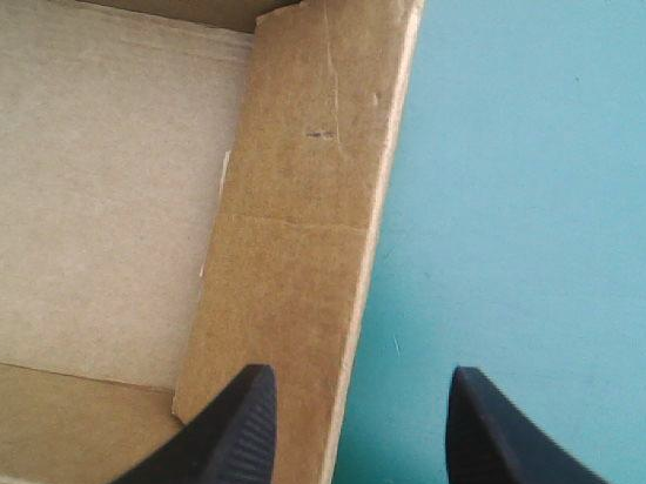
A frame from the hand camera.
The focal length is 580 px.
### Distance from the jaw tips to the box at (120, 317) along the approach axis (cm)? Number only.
14.2

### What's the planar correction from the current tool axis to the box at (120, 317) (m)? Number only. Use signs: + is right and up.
(-0.112, -0.051)

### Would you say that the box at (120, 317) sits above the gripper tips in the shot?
yes

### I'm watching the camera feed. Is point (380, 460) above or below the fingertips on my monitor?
below

